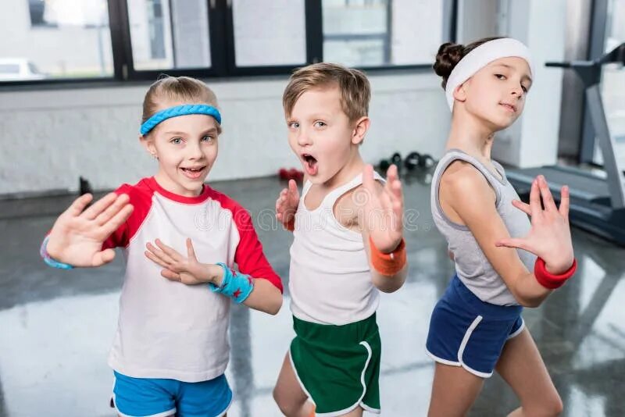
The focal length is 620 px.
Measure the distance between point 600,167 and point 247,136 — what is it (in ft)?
10.4

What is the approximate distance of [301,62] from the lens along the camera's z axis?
5.98m

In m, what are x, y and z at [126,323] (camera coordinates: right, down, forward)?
(-0.43, 0.27, 1.42)

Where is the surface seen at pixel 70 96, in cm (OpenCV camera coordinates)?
(-210, -98, 536)

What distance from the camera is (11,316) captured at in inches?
119

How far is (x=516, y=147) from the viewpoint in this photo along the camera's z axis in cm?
592

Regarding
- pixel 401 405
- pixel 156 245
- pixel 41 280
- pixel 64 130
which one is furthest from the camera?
pixel 64 130

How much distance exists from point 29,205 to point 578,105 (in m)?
5.16

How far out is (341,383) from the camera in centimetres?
147

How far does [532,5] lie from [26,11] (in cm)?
440

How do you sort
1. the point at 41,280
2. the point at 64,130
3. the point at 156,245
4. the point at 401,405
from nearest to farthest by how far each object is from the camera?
the point at 156,245
the point at 401,405
the point at 41,280
the point at 64,130

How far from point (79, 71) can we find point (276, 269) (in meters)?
3.11

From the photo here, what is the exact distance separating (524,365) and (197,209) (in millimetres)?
945

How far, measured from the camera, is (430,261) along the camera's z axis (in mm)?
3678

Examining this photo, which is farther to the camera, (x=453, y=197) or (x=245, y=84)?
(x=245, y=84)

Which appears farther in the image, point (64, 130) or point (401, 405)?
point (64, 130)

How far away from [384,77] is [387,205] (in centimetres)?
522

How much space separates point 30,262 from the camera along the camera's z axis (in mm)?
3777

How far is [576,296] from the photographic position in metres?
3.12

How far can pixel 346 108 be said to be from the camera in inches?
56.1

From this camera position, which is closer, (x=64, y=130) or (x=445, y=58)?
(x=445, y=58)

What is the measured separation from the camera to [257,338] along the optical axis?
275cm

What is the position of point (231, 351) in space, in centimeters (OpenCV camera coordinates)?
(-35, 61, 264)
